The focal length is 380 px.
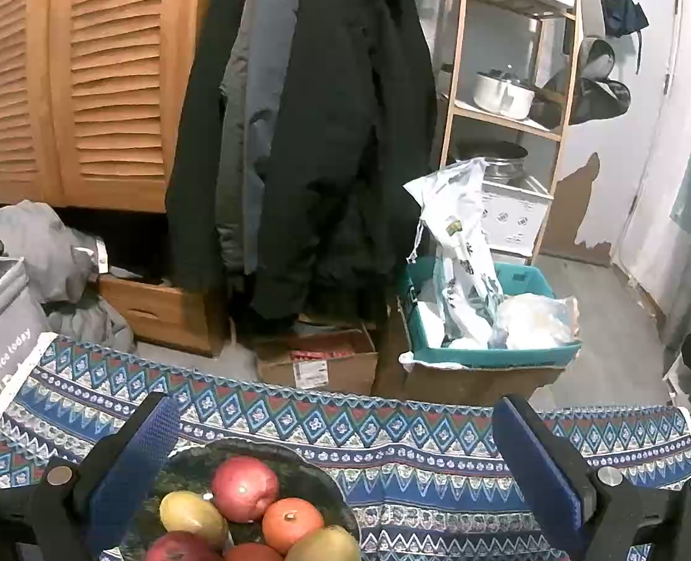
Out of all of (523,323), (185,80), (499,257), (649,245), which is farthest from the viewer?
(649,245)

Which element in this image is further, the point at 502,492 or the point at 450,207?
the point at 450,207

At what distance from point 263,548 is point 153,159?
71.1cm

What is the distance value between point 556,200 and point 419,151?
1.307 meters

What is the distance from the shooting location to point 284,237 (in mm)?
613

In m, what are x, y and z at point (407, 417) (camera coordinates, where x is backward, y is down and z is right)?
(-0.452, 0.172, 0.079)

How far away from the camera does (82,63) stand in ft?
1.806

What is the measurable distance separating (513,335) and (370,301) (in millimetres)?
405

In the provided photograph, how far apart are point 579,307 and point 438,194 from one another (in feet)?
3.987

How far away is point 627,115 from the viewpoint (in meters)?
1.310

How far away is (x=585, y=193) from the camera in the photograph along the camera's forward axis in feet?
5.152

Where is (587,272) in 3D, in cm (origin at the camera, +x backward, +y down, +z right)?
(-168.4, -4.3, 125.8)

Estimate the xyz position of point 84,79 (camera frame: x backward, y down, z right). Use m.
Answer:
(-0.570, -0.425, -0.542)

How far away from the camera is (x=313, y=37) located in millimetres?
503

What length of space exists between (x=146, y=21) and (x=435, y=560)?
3.057ft

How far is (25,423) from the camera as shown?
0.351 metres

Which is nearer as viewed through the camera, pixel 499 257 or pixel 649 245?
pixel 499 257

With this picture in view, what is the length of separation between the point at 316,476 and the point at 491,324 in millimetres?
481

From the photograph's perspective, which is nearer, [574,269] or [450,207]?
[450,207]

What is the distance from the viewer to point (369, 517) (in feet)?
1.153

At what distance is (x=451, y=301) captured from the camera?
0.693 metres

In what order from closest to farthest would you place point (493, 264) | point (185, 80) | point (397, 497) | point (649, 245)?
1. point (397, 497)
2. point (185, 80)
3. point (493, 264)
4. point (649, 245)

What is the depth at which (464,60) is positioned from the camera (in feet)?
3.001
